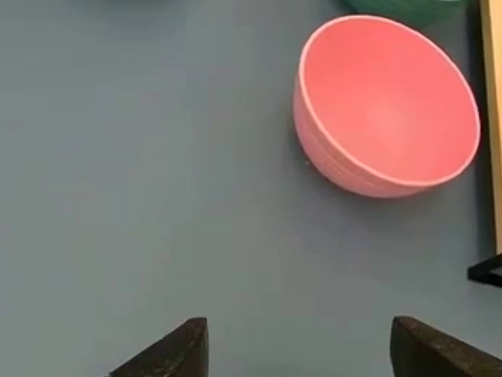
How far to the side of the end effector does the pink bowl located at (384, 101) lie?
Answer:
10.1 cm right
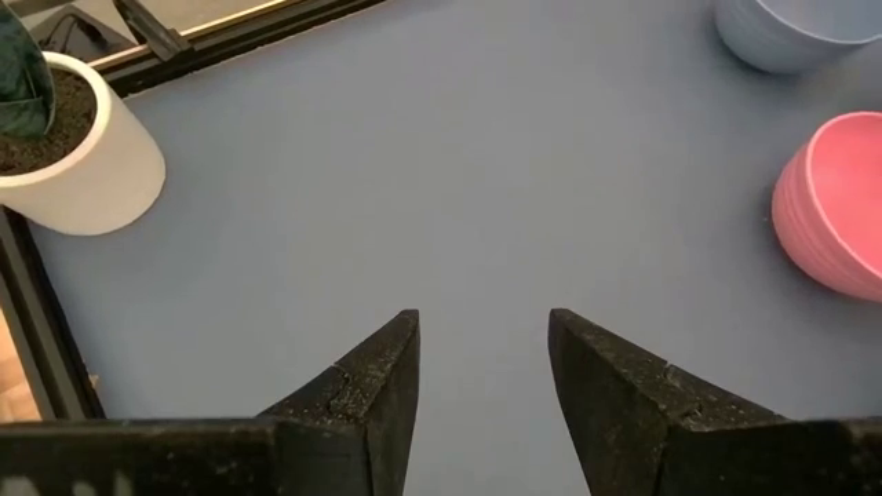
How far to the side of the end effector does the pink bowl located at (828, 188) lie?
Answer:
32.4 cm right
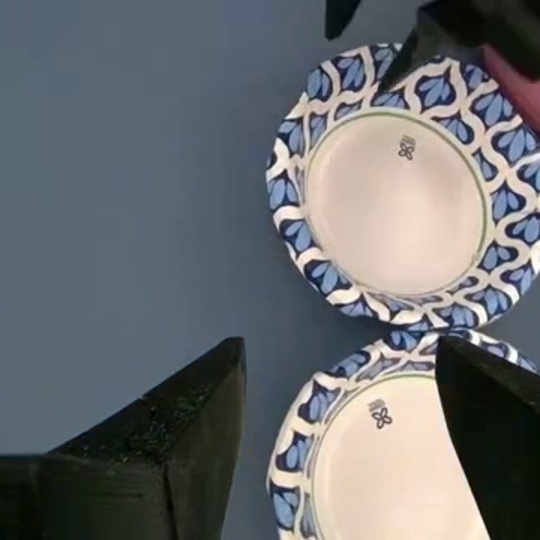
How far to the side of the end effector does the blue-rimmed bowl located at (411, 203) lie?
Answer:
6.8 cm right
